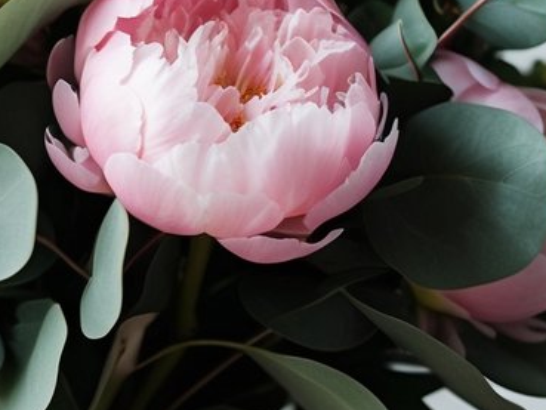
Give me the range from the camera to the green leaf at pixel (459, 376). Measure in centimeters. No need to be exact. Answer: around 94 cm
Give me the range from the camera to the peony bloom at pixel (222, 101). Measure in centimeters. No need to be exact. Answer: around 89 cm
